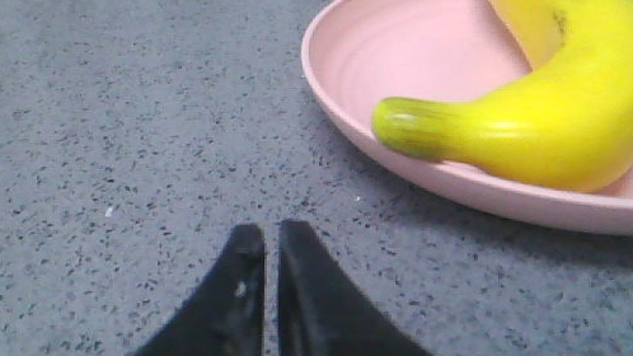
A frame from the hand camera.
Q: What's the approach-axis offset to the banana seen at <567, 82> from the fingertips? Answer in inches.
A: The approach-axis offset between the TCP and the banana seen at <567, 82> is 3.5 inches.
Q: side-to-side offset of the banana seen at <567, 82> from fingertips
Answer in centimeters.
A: The lateral shift required before the jaws line up with the banana seen at <567, 82> is 9.5 centimeters right.
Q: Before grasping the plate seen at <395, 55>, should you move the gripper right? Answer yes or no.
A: Yes
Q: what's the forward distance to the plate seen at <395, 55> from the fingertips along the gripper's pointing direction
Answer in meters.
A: The remaining forward travel before the fingers are even with the plate seen at <395, 55> is 0.194 meters.
